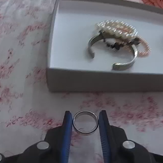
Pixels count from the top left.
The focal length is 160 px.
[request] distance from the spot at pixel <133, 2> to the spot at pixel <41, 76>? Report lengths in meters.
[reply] roughly 0.251 meters
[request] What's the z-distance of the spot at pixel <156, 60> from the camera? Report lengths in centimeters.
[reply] roughly 21.7 centimeters
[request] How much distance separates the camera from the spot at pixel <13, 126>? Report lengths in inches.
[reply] roughly 5.2 inches
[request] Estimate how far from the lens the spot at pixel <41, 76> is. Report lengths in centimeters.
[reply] roughly 17.4 centimeters
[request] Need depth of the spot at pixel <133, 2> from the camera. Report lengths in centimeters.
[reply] roughly 28.7 centimeters
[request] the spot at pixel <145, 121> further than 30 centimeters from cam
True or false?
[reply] false
